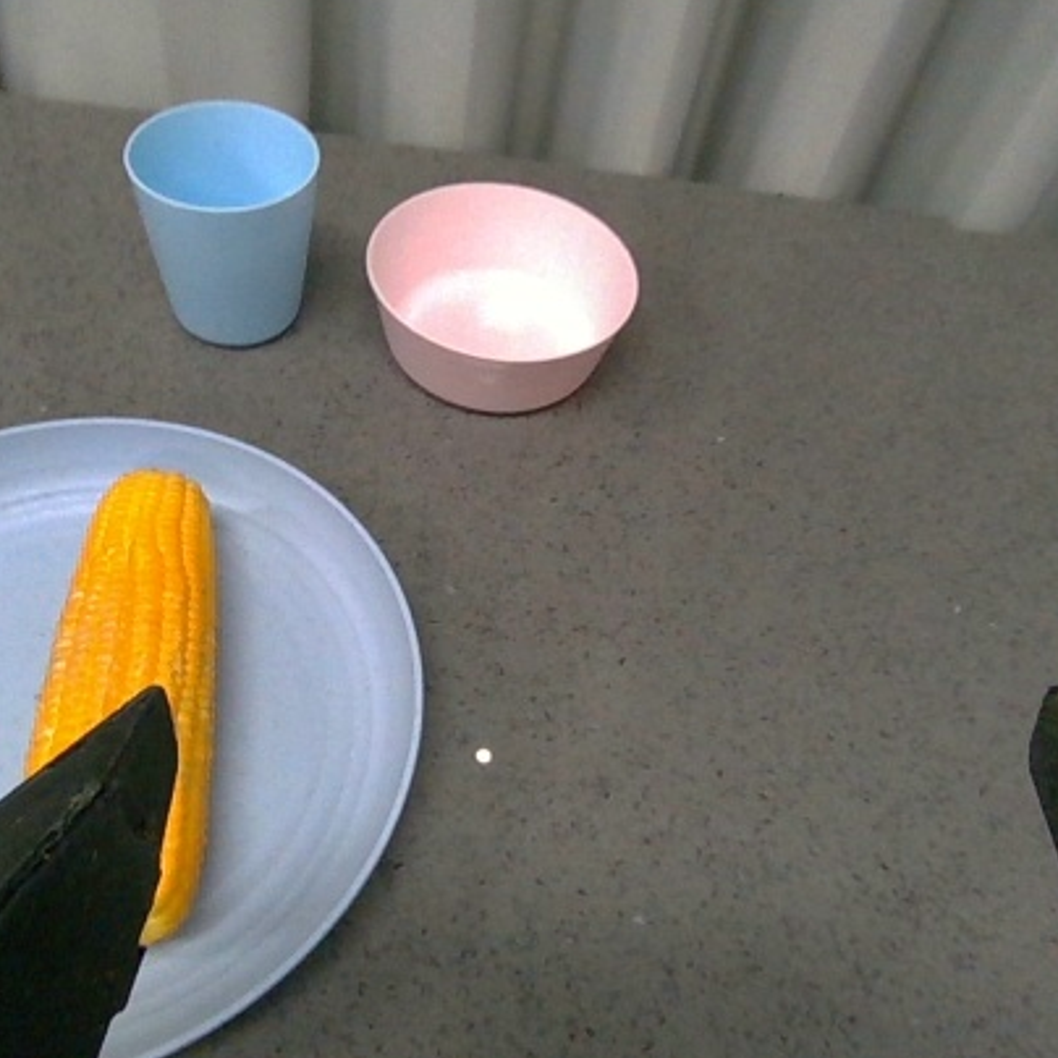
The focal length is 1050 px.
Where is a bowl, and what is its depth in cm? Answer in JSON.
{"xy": [504, 286], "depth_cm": 50.8}
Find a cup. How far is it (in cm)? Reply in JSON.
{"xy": [223, 168], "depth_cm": 45.6}
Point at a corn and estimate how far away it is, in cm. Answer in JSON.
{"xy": [137, 627], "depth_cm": 31.4}
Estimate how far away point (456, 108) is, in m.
0.584
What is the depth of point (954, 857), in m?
0.348
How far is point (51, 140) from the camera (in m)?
0.548
